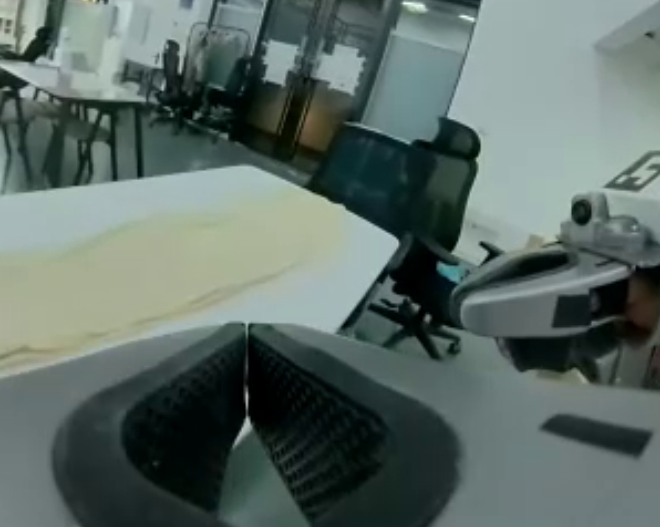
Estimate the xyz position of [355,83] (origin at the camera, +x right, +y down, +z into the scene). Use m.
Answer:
(0.379, -2.072, 3.595)

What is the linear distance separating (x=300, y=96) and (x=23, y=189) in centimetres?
328.9

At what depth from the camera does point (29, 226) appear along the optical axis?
17.04 inches

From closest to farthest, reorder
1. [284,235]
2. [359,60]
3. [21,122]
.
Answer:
[284,235] < [21,122] < [359,60]

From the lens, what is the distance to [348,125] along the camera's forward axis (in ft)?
4.971

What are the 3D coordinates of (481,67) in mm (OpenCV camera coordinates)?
(1612, -1815, 2941)

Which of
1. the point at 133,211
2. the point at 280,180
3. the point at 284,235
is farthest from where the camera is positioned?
the point at 280,180

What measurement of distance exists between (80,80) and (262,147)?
290.1cm

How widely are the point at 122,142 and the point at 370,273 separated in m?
3.297

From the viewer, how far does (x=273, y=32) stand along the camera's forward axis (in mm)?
3638

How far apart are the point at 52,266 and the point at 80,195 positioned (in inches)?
10.46

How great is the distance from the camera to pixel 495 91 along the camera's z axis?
299.3 cm

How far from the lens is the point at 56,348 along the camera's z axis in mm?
310

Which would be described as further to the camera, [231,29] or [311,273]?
[231,29]

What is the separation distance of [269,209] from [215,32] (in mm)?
4137

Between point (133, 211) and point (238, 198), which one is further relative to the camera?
point (238, 198)

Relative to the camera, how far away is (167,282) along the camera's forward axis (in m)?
0.493

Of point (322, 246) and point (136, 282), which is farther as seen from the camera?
point (322, 246)

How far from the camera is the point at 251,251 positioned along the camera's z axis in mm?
675

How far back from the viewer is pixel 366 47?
3410 millimetres

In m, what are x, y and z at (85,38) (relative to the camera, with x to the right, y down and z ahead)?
(-4.131, -3.700, 3.817)

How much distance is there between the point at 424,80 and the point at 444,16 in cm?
77.4

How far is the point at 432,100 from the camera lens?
3487 mm
